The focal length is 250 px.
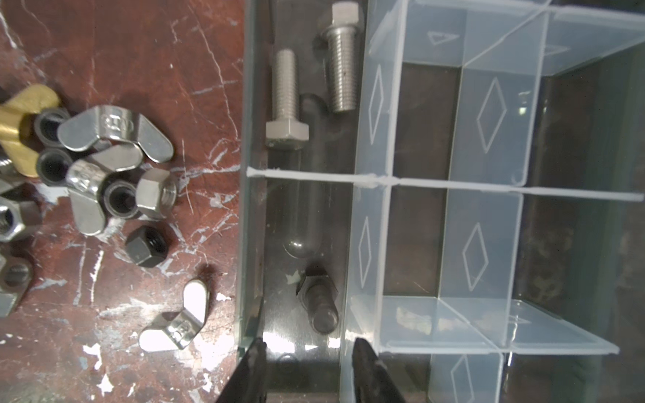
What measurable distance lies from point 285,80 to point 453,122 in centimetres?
11.3

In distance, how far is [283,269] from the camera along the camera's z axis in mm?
164

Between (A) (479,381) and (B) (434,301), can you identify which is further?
(B) (434,301)

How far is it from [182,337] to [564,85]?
281 millimetres

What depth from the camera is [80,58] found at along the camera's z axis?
0.14 meters

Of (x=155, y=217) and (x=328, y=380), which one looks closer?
(x=155, y=217)

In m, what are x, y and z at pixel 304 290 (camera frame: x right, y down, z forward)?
(-0.011, 0.051, 0.150)

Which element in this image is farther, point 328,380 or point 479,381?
point 328,380

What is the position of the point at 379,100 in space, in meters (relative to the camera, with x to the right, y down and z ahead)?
(0.027, -0.046, 0.125)

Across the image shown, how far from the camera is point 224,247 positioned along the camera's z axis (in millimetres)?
159

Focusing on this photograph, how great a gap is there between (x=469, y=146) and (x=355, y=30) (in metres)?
0.09

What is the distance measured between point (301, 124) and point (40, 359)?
0.716 feet

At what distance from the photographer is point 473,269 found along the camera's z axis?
0.477 ft

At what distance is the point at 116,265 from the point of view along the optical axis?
151 mm

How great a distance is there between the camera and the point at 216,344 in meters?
0.16

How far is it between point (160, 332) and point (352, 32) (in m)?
0.20

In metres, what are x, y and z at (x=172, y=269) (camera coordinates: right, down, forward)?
(-0.098, 0.042, 0.156)

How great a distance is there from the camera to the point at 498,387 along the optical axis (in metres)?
0.12

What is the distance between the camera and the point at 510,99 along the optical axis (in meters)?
0.13

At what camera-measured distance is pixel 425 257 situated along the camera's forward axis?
17.6cm

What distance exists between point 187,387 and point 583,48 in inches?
11.88
